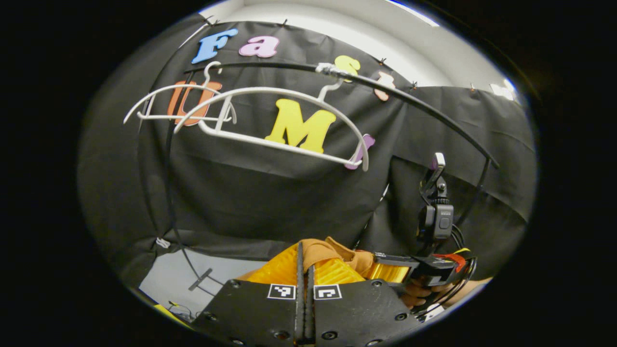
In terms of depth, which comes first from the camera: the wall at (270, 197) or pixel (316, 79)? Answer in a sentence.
Pretty sure it's pixel (316, 79).
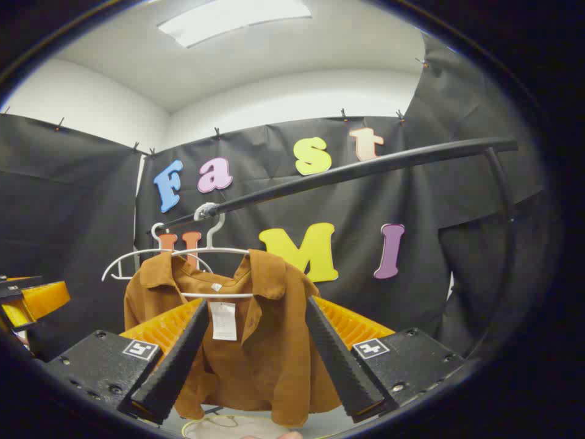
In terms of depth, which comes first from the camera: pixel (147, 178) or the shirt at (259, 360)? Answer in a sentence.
Pretty sure it's the shirt at (259, 360).
